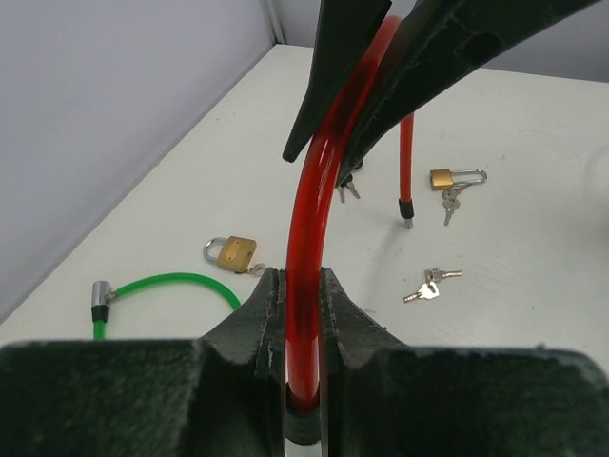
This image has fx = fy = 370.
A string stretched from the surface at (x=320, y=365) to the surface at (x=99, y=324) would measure forty-six centimetres.
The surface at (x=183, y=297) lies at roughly fifty centimetres from the camera.
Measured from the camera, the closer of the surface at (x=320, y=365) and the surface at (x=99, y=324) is the surface at (x=320, y=365).
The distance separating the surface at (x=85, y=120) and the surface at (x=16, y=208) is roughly sixteen centimetres.
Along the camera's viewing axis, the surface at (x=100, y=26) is fifty-five centimetres out.
